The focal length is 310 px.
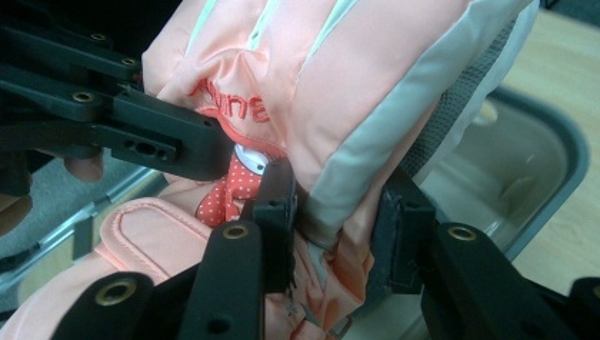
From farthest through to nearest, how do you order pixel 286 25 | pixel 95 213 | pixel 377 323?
pixel 95 213 > pixel 377 323 > pixel 286 25

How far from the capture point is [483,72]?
0.312 feet

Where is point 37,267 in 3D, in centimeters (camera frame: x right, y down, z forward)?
(-27.5, 10.3, 32.3)

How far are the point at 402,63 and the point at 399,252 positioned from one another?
43mm

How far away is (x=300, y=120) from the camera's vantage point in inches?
3.03

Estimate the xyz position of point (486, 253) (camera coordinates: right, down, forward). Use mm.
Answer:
(38, 17, 63)

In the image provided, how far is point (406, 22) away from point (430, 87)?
0.014 m

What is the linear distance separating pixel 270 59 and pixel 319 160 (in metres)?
0.031

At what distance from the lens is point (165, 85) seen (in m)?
0.105

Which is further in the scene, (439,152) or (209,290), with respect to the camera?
(439,152)

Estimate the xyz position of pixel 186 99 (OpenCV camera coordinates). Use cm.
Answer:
(-3.6, -2.2, 9.8)

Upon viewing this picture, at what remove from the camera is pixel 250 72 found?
0.086 metres

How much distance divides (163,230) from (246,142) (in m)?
0.036

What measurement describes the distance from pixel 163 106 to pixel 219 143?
20 millimetres

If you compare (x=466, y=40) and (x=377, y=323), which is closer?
(x=466, y=40)

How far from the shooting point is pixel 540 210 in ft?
0.507

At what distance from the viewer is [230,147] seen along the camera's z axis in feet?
0.310

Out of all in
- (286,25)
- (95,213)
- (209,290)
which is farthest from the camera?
(95,213)

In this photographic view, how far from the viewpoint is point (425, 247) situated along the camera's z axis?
7.5 centimetres

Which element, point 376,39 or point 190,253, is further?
point 190,253

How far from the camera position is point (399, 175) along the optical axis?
0.295ft

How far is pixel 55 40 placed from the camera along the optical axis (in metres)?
0.117

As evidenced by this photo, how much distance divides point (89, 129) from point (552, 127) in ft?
0.736
